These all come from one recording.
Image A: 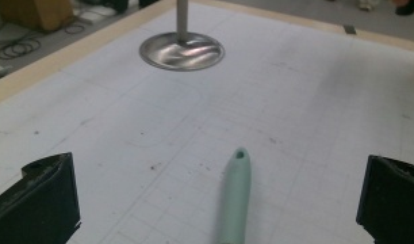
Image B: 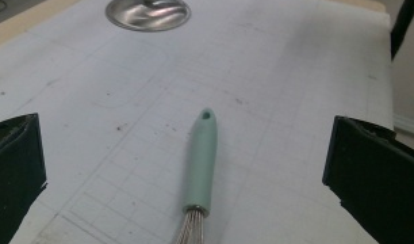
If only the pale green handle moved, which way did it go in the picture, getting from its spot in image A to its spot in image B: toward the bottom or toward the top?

toward the top

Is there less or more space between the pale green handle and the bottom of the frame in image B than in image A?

more

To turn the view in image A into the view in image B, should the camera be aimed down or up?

down

